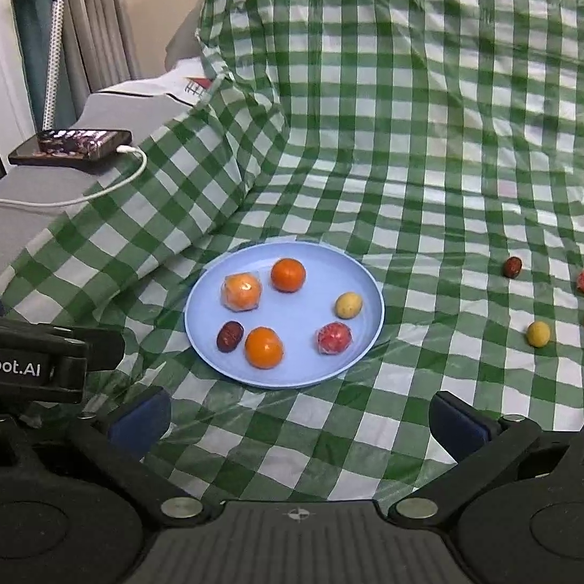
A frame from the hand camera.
Query: Between the date @ column 230, row 334 and the cloth @ column 438, row 112, which is nearer the lens?
a: the date
b: the cloth
Result: a: the date
Query: What's the minimum gripper opening that fits around the light blue plate?
a: 36.2 centimetres
b: 11.0 centimetres
c: 20.0 centimetres
d: 6.1 centimetres
Result: c: 20.0 centimetres
